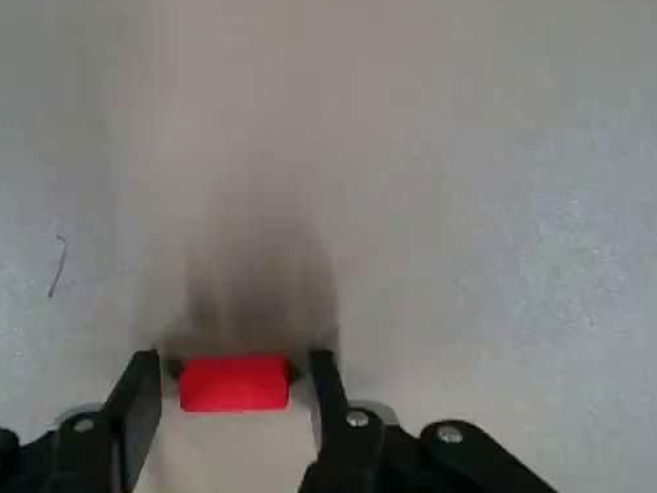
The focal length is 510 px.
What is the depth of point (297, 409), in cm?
15.5
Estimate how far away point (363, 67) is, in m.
0.14
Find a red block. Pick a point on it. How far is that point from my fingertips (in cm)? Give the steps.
Where the fingertips would meet: at (237, 371), depth: about 15.6 cm
Red block: at (247, 382), depth: about 14.5 cm
Forward = object depth - fingertip depth = 14.5 - 15.6 = -1.1 cm
Right of the fingertips: about 0.3 cm
Down from the fingertips: about -0.1 cm
Total distance = sqrt(forward^2 + right^2 + down^2) = sqrt((-1.1)^2 + 0.3^2 + (-0.1)^2) = 1.1 cm
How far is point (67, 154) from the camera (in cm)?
15.1
